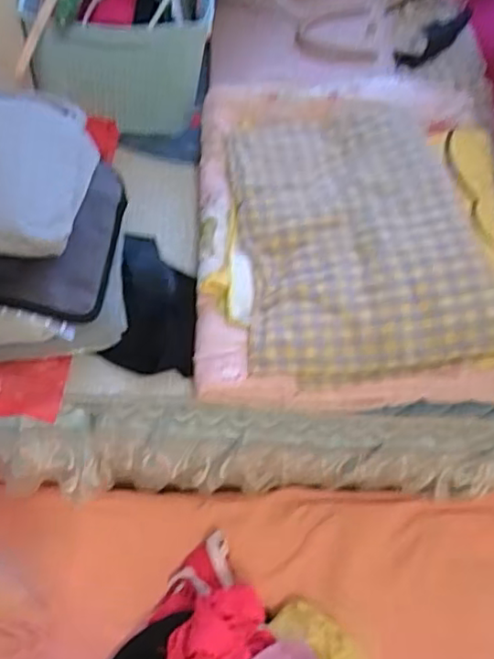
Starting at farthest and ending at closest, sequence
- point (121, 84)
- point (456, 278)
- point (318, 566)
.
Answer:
1. point (121, 84)
2. point (318, 566)
3. point (456, 278)

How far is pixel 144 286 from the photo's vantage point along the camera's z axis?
73.6 centimetres

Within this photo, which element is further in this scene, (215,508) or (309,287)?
(215,508)

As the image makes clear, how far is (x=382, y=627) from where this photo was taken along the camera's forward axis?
0.727 metres

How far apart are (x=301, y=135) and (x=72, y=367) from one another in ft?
1.289

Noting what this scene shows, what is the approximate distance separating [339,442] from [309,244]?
0.222 m

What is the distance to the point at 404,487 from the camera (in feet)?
2.752

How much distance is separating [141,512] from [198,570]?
108 millimetres

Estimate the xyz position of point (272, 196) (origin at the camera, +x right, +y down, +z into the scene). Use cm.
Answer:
(2.2, -14.6, 75.7)

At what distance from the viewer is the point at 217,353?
2.178ft

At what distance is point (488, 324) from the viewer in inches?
25.42

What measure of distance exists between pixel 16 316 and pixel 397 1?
79.2 centimetres

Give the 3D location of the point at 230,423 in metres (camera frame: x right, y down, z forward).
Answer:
(-0.022, 0.106, 0.698)

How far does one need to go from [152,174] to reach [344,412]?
0.395 m

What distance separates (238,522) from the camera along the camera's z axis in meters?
0.758

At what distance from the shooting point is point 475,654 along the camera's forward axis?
72.5 cm

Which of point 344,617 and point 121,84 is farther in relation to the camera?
point 121,84

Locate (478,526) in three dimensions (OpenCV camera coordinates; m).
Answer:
(0.275, 0.245, 0.804)

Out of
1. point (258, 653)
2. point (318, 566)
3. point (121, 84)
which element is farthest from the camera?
point (121, 84)

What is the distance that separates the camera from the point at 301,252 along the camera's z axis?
0.720 m

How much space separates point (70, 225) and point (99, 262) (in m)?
0.045

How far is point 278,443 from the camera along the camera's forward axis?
2.404ft

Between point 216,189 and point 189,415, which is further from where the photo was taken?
point 216,189
